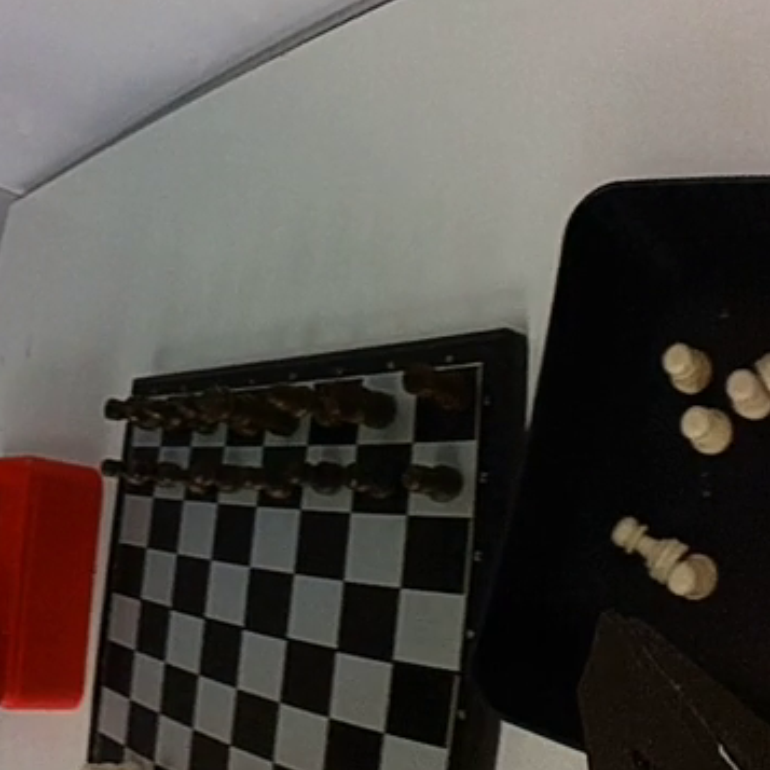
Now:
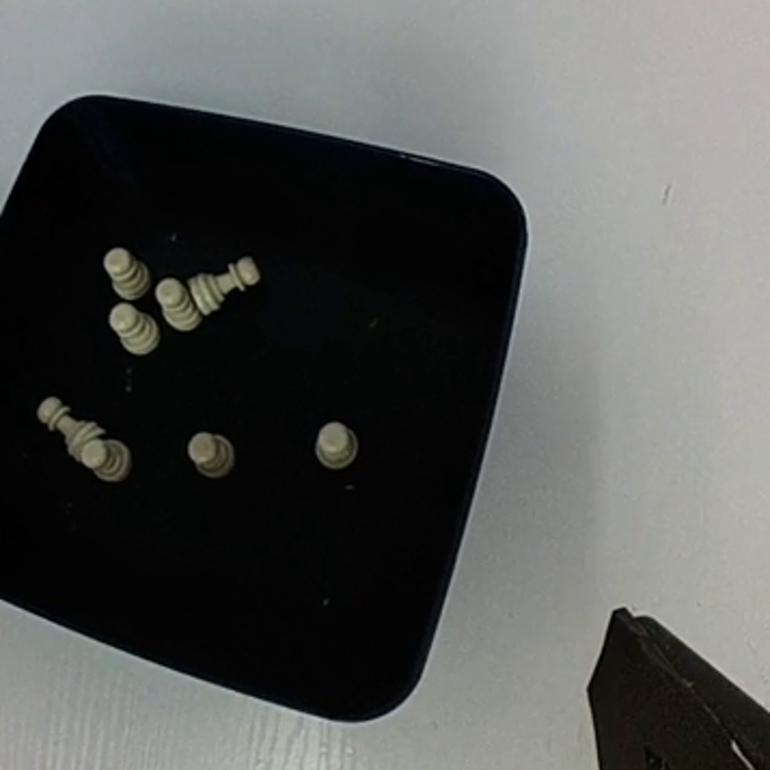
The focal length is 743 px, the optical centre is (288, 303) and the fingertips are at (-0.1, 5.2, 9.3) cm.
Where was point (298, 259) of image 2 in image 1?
out of view
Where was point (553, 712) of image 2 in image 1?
out of view
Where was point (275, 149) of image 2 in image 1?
out of view
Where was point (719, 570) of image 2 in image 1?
out of view
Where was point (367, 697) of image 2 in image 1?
out of view
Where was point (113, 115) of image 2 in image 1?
[643, 199]
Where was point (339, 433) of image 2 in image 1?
out of view
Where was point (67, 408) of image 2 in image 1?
[645, 528]
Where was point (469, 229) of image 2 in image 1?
out of view
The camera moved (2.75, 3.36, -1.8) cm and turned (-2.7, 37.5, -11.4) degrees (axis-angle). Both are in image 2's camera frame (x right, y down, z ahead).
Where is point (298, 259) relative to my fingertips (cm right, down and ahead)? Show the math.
Same point in image 1: out of view, so can't triangulate
Depth by eye ≈ 30.0 cm
Right of the camera = (x - centre x) × depth / focal length = (298 - 288) × 30.0 / 743 = 0.4 cm
Down from the camera = (y - centre y) × depth / focal length = (259 - 303) × 30.0 / 743 = -1.8 cm
From the fingertips = (right, down, depth) - fingertips = (0.4, -1.8, 30.0) - (-0.1, 5.2, 9.3) = (0.5, -7.0, 20.7) cm
Between the fingers? no
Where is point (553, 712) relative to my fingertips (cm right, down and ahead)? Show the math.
Same point in image 1: out of view, so can't triangulate
Depth by eye ≈ 23.2 cm
Right of the camera ≈ 9.7 cm
Down from the camera ≈ 15.0 cm
From the fingertips = (right, down, depth) - fingertips = (9.7, 15.0, 23.2) - (-0.1, 5.2, 9.3) = (9.8, 9.8, 13.9) cm
Between the fingers? no
